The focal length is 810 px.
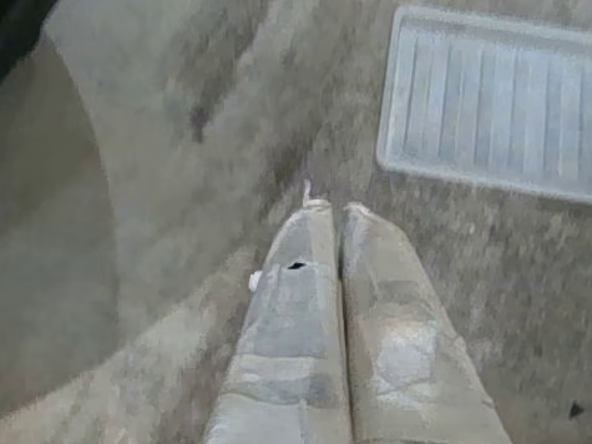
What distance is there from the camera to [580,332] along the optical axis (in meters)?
0.715

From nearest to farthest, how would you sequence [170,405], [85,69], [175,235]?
1. [170,405]
2. [175,235]
3. [85,69]

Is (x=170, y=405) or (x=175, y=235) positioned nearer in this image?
(x=170, y=405)

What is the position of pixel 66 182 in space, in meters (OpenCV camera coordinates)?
(-0.214, -0.035, 0.742)

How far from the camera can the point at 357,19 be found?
0.835 metres

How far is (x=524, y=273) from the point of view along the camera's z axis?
2.410 ft

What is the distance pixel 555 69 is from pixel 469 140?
12.3 centimetres

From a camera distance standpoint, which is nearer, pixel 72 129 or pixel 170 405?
pixel 170 405

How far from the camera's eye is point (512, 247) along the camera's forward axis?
29.29 inches

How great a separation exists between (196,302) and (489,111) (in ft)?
1.115

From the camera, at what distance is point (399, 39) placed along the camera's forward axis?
0.825 metres

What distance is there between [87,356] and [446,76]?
436mm

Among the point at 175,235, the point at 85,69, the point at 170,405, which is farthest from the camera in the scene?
the point at 85,69

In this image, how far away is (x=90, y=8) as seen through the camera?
2.698 ft

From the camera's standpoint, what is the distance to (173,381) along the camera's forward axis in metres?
0.675

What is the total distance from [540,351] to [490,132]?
216mm

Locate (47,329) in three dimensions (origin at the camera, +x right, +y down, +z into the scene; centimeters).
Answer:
(-21.6, 9.4, 68.6)

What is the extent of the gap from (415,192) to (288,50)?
0.637 feet

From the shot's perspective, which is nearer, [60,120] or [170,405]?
[170,405]

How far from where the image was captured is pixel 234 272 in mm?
717

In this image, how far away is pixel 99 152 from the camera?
75.7 cm

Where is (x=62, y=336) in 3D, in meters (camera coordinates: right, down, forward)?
(-0.203, 0.100, 0.685)
